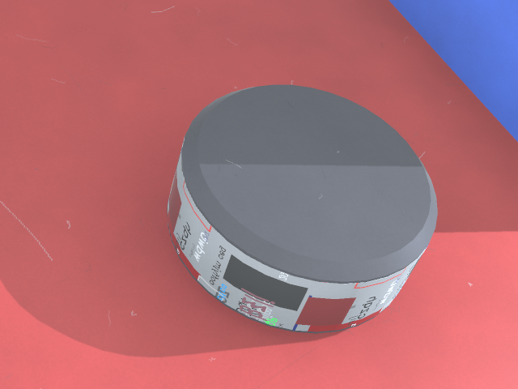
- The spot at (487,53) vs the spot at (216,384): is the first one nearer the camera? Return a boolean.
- false
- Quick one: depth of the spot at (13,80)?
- About 0.310 meters from the camera.
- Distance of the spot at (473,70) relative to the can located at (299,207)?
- The distance is about 0.160 meters.
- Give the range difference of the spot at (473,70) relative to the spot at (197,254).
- It's 0.119 meters farther away.
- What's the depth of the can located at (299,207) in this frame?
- Roughly 0.253 meters from the viewpoint.
